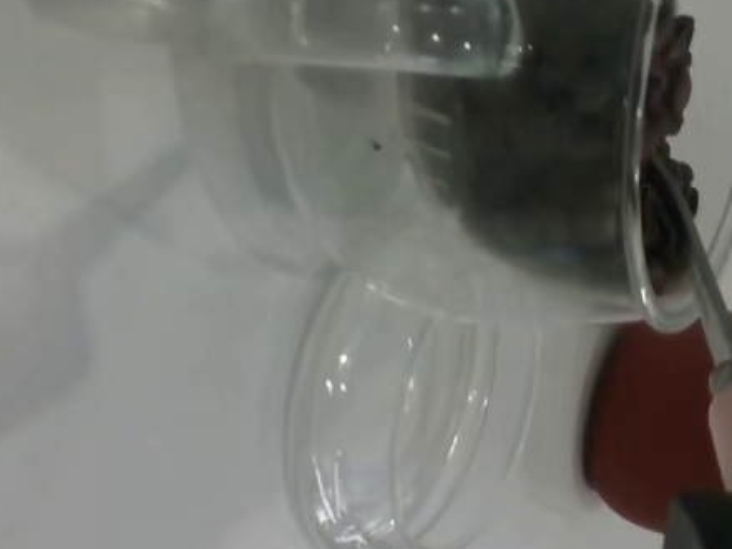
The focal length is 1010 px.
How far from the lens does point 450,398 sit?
0.296 m

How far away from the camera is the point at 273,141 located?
207 mm

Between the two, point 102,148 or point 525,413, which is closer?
point 102,148

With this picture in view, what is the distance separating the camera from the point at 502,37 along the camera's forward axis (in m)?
0.153

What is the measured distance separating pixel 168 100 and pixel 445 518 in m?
0.174

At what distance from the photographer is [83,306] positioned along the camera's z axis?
0.566 ft

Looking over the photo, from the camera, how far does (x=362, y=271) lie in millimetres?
244

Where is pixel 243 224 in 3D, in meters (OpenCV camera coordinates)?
(-0.024, -0.010, 0.204)

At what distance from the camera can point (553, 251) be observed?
16.9 cm

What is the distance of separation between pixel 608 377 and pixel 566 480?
44 millimetres

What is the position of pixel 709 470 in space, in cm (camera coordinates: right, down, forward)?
(12.4, 7.1, 36.5)

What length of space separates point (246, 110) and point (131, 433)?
0.065 meters

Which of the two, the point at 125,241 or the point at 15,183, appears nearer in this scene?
the point at 15,183

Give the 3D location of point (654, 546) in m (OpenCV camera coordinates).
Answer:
(0.153, 0.145, 0.533)

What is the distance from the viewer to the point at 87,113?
0.548ft

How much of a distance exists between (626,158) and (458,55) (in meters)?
0.029

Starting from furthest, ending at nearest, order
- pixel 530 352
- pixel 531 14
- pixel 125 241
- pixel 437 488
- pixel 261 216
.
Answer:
1. pixel 530 352
2. pixel 437 488
3. pixel 261 216
4. pixel 125 241
5. pixel 531 14

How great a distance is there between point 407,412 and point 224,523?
2.93 inches

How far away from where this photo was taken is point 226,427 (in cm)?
21.0

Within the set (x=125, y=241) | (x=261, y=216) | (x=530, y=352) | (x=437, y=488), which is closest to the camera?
(x=125, y=241)

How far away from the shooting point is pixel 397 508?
0.279 m

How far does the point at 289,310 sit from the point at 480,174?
2.69 inches
